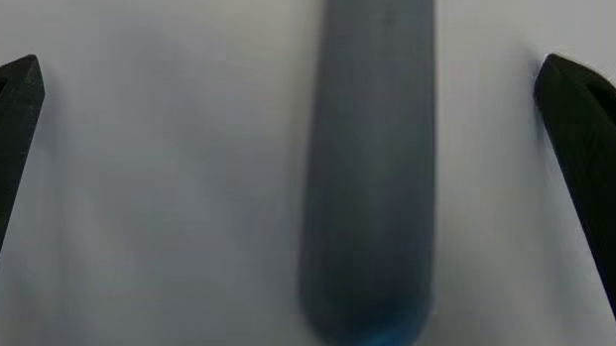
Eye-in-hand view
Give the depth of pixel (461, 223) relative to the camera. In m, please.
Answer:
0.137 meters
Please report the distance between the lens and pixel (544, 217). In m, please.
Answer:
0.138 meters
what's the real distance pixel (461, 223) to pixel (186, 72)
In m, please.
Answer:
0.066 meters
what is distance of pixel (389, 281) to the camera
In m, please.
Answer:
0.126 meters
Tell me the distance from the camera to pixel (186, 72). In m, please.
Answer:
0.138 meters
Pixel (248, 31) — depth in m?
Answer:
0.139 meters
What's the z-distance of pixel (249, 253) from the camera in m?
Answer:
0.135 meters
